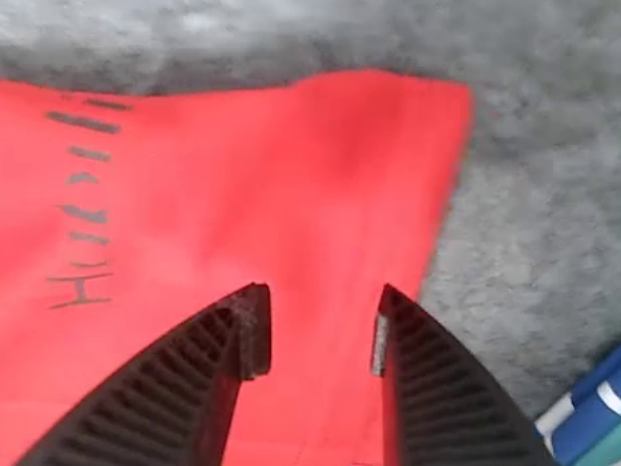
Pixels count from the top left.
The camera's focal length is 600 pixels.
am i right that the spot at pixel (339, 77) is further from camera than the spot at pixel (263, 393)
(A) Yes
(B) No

B

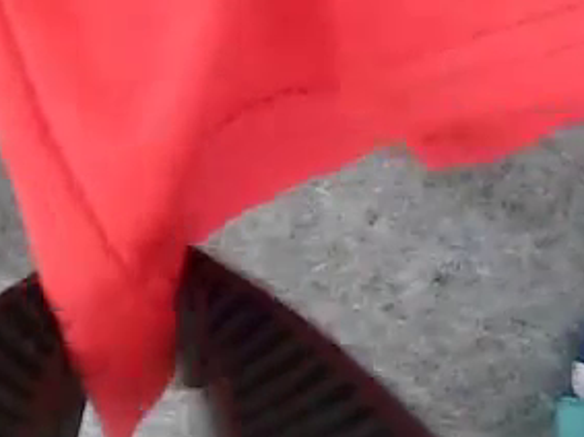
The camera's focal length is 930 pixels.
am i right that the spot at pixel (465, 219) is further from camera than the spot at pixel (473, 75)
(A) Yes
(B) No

A

